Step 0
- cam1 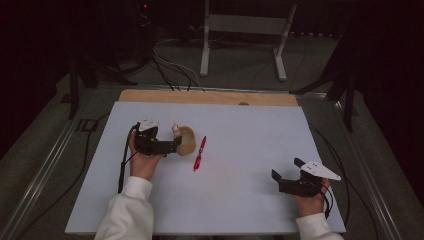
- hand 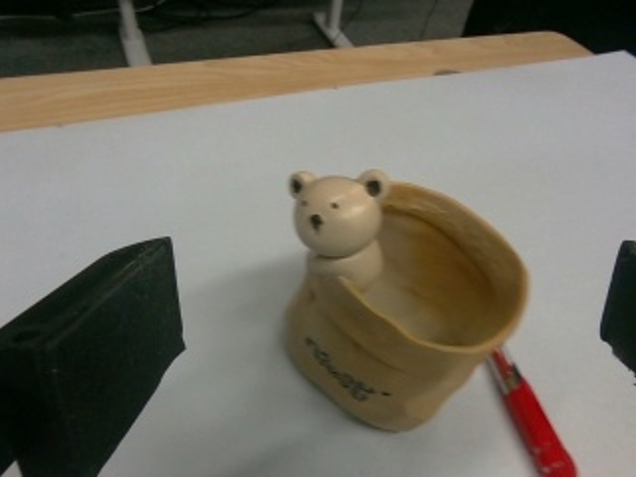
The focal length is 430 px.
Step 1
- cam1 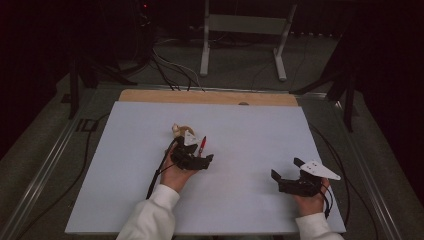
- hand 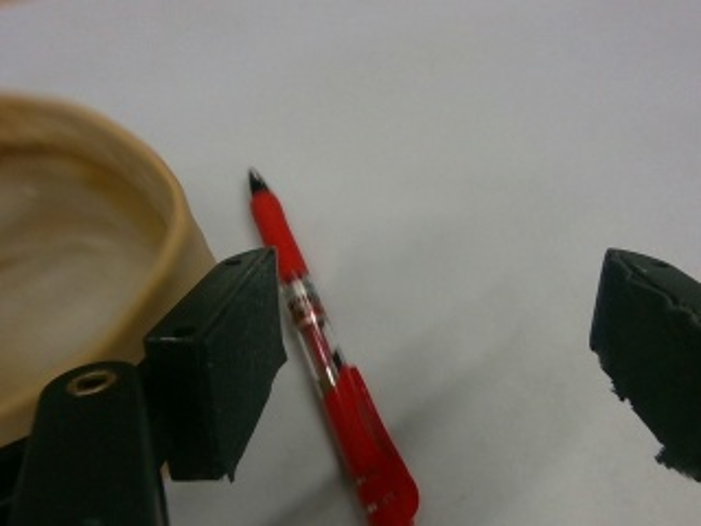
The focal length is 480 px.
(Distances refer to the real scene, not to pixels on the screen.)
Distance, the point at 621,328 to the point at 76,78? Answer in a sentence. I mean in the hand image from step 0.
As the crow flies, the point at 621,328 to the point at 76,78 is 40.5 cm.
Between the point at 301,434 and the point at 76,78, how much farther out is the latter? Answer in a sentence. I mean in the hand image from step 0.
The depth gap between the point at 301,434 and the farther point at 76,78 is 17.8 cm.
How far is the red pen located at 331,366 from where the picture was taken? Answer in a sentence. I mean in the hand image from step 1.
From where the picture was taken, the red pen located at 331,366 is about 15.5 cm away.
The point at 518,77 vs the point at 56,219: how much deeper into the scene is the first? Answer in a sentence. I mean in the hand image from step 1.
Compared with the point at 56,219, the point at 518,77 is farther from the lens by 9.6 cm.
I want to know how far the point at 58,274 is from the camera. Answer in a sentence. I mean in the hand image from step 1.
The point at 58,274 lies at roughly 16.2 cm from the camera.
